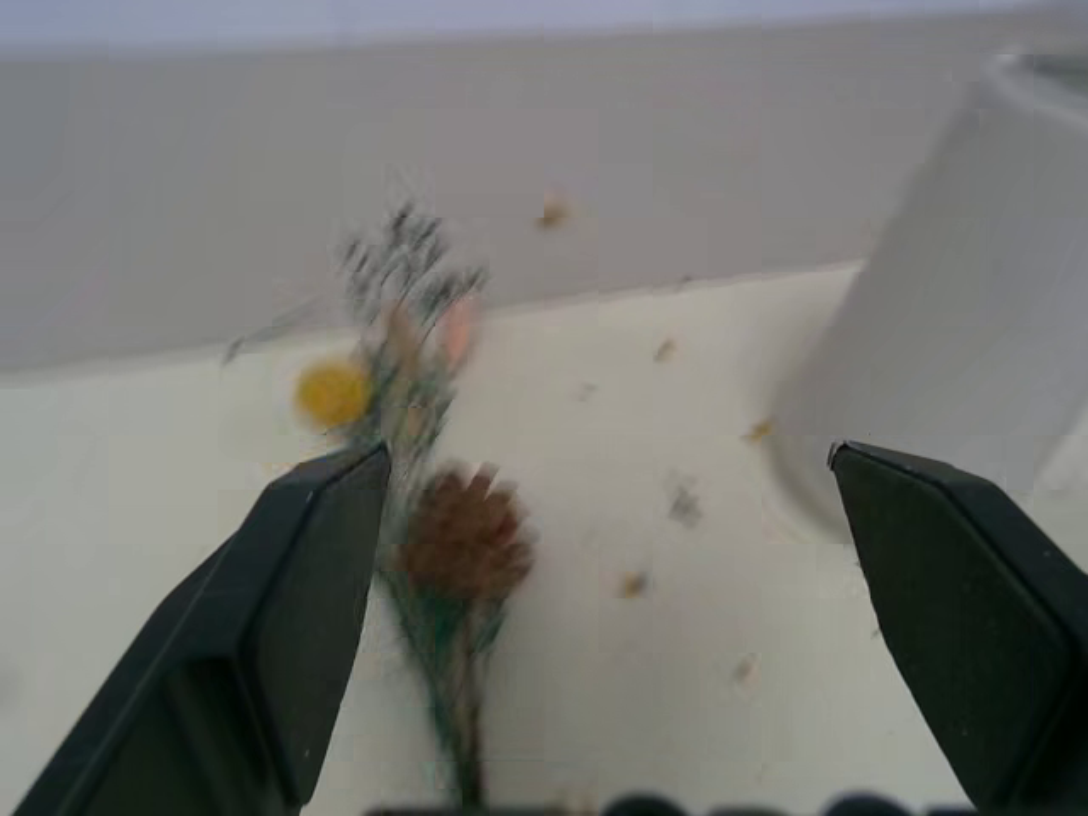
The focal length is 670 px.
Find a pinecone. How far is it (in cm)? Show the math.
Position in the image: (466, 551)
Endpoints: (417, 511), (531, 557)
Apparent span = sqrt((531 - 417)**2 + (557 - 511)**2) = 123 px
Physical span ~ 4.0 cm
Distance from the camera = focal length * physical span / apparent span = 670 * 4.0 / 123 = 21.8 cm
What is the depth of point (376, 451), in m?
0.098
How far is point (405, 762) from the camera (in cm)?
17.3
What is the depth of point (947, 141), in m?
0.172
